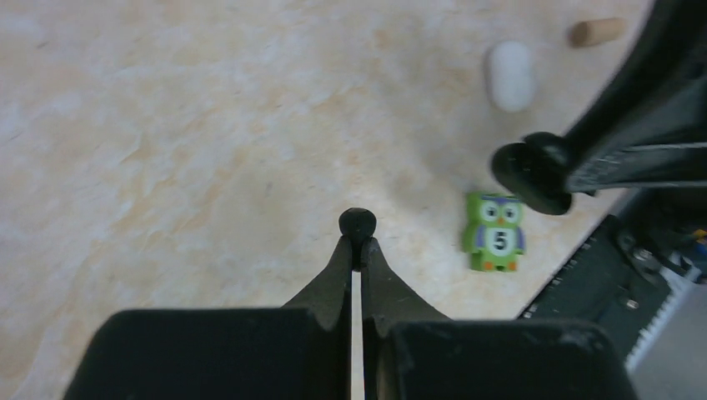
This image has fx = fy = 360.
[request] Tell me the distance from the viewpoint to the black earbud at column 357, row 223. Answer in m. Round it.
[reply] 0.14 m
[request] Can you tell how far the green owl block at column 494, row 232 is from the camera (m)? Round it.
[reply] 0.31 m
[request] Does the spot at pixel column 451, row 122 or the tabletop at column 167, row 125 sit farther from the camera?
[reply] The spot at pixel column 451, row 122
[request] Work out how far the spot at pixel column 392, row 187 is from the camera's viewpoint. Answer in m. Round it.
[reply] 0.31 m
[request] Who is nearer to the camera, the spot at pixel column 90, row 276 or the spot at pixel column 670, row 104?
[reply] The spot at pixel column 670, row 104
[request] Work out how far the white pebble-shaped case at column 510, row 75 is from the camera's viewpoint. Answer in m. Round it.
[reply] 0.33 m
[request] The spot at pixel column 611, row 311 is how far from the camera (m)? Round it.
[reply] 0.36 m
